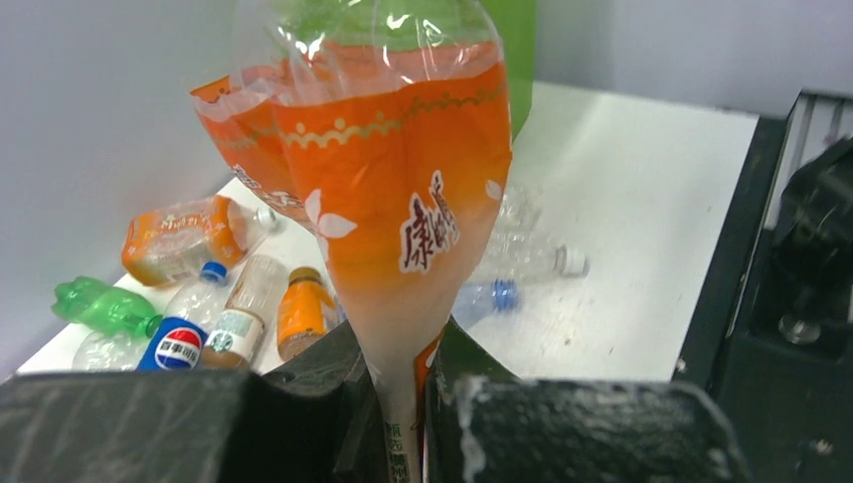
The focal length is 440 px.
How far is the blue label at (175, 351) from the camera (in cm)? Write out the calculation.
True size ≈ 5.6 cm
Opposite edges: (151, 339), (197, 362)
Size in pixels = √((197 − 151)² + (362 − 339)²) = 51 px
Depth = focal length × true size ÷ size in pixels = 440 × 5.6 ÷ 51 = 48.3 cm
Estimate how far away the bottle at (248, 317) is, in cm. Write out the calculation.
True size ≈ 5.2 cm
Opposite edges: (225, 305), (265, 326)
Size in pixels = √((265 − 225)² + (326 − 305)²) = 45 px
Depth = focal length × true size ÷ size in pixels = 440 × 5.2 ÷ 45 = 50.8 cm
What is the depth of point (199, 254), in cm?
57.4
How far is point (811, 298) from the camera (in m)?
0.41
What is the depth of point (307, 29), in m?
0.06
